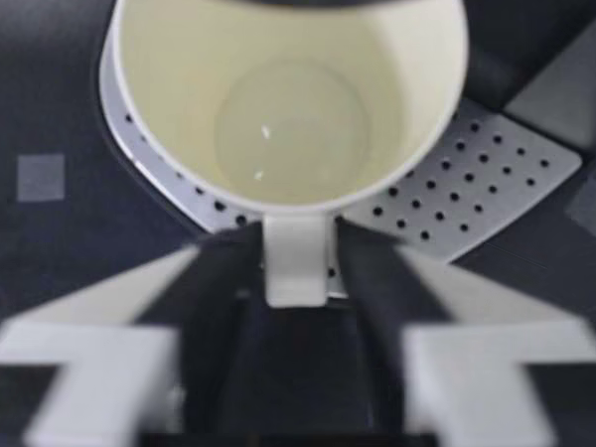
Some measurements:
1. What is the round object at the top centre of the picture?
A cream-coloured cup
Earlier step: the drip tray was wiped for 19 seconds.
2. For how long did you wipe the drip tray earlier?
19 seconds
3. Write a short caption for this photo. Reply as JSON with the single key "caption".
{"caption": "Looking down into an empty cream cup above a perforated metal tray"}
4. how far away is the perforated cup tray at pixel x=492, y=187 from the camera in this shot
Use cm. Number only.
22.6
5. distance from camera to pixel x=481, y=227, in cm? Number only.
22.3
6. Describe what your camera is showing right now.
A pale cream cup, seen from above, is in front of a metal tray with round holes on a dark surface, with blurry white and black gripper parts in the foreground.
